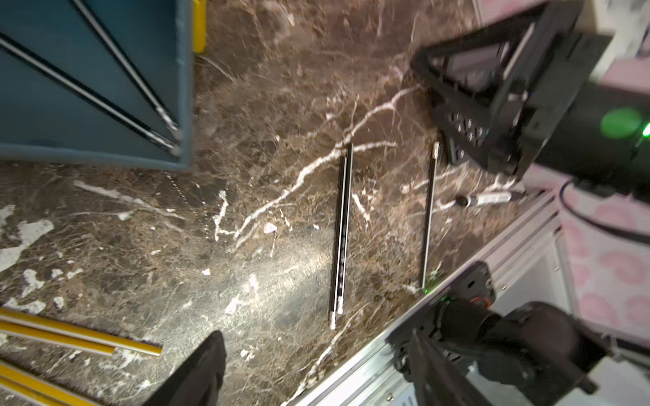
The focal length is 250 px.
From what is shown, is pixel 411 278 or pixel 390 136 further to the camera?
pixel 411 278

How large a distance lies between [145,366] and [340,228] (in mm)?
224

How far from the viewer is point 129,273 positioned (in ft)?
0.69

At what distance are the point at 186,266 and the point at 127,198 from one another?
2.95 inches

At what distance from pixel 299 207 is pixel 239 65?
0.479 ft

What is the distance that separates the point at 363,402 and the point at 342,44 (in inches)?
16.25

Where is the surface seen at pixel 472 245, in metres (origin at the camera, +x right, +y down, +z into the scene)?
(0.228, 0.062, 0.390)

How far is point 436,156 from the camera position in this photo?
0.34 meters

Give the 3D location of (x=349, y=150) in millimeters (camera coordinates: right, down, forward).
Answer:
(27, -57, 289)

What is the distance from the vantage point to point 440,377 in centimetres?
8.0

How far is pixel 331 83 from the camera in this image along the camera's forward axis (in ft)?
0.93

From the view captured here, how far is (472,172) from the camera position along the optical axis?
0.38 meters

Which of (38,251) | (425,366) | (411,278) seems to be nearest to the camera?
(425,366)

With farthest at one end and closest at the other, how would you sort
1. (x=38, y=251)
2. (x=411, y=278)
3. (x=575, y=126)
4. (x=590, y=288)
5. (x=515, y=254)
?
(x=590, y=288) > (x=515, y=254) > (x=411, y=278) > (x=38, y=251) > (x=575, y=126)

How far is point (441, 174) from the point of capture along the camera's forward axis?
358 millimetres

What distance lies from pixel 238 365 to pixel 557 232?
0.59 meters

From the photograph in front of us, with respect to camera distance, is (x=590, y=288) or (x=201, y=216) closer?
(x=201, y=216)

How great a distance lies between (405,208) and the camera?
1.094 feet

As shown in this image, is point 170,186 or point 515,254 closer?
point 170,186

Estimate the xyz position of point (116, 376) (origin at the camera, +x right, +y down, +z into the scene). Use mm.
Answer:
(-183, 143, 208)

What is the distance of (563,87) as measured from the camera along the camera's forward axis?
14.1 centimetres

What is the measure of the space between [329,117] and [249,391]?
0.961ft

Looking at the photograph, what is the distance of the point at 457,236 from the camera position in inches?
14.77
